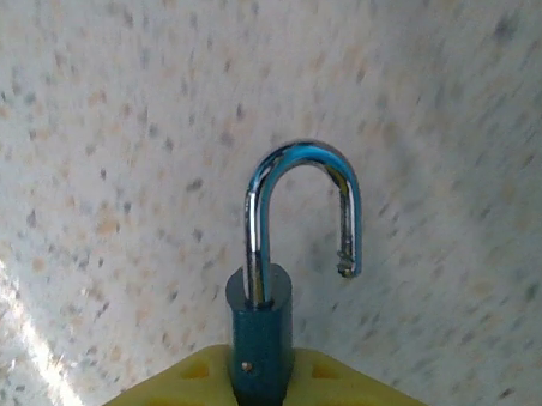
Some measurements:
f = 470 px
(1) Tell me: the speckled beige tabletop at x=52, y=91 or the thin silvery shackle at x=257, y=259, which is nearer the camera?
Solution: the thin silvery shackle
(2) If I'm looking through this camera, how far away is point x=150, y=189? Give it in centimetres.
Solution: 12 centimeters
(3) the depth at point x=194, y=331? Give it in centimetres.
Solution: 12 centimeters
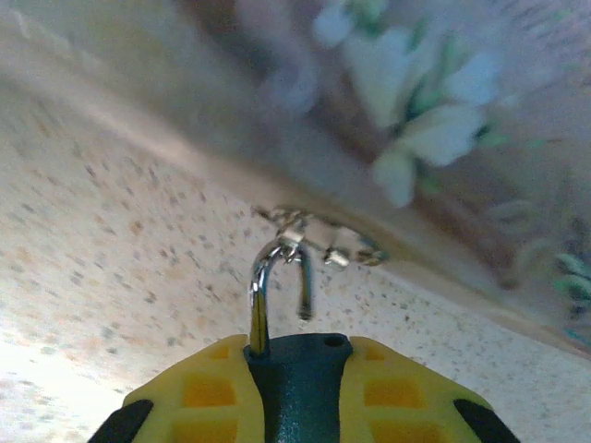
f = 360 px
(4) Tell me: point x=15, y=326 or the padlock at x=295, y=388, which is nearer the camera?
Solution: the padlock at x=295, y=388
(5) If I'm looking through this camera, how far away is point x=63, y=136? Give it in centimetres.
Solution: 12 centimeters
(6) the depth at point x=455, y=317? Give it in centimetres.
Solution: 17 centimeters
